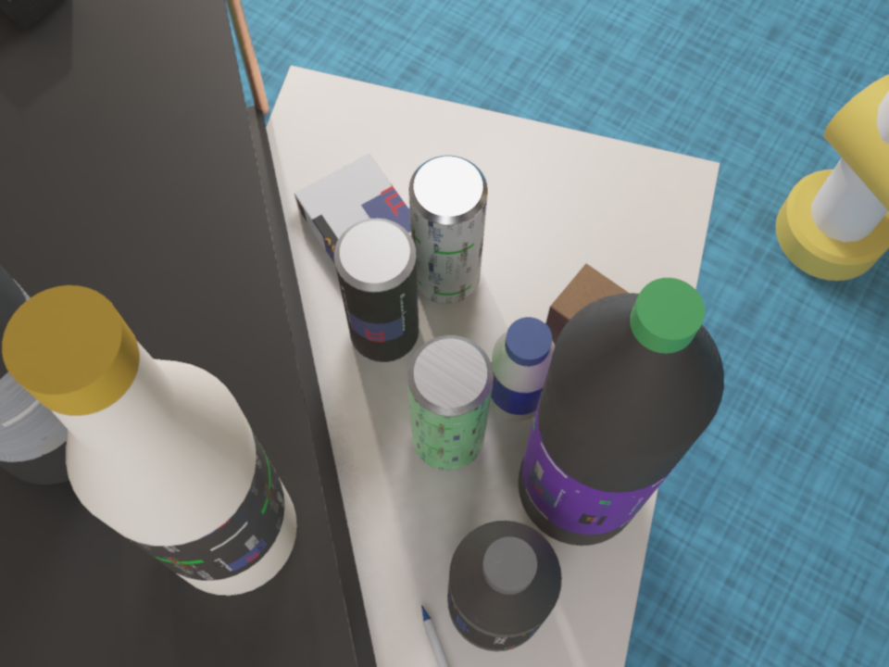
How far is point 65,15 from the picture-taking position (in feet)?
1.92

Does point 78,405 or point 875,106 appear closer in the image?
point 78,405

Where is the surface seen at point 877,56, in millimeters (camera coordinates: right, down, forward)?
(375, -240, 881)

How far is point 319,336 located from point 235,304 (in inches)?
10.29

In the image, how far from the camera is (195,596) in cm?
45.9

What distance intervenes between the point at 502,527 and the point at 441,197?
0.22 m

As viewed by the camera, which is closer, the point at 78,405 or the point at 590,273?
the point at 78,405

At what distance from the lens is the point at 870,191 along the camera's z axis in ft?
2.27

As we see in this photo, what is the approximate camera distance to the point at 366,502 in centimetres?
72.6

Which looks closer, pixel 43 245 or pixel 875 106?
pixel 43 245

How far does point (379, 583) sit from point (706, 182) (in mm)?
413

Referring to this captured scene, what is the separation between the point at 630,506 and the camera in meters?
0.61

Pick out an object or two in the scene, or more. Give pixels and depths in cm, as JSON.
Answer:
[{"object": "can", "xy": [449, 400], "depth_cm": 61.5}]

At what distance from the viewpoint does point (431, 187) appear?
2.205ft

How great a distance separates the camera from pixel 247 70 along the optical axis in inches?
31.33

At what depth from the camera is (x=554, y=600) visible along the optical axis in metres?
0.60

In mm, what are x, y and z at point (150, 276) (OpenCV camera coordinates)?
(-151, -29, 520)

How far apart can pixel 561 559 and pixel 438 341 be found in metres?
0.19
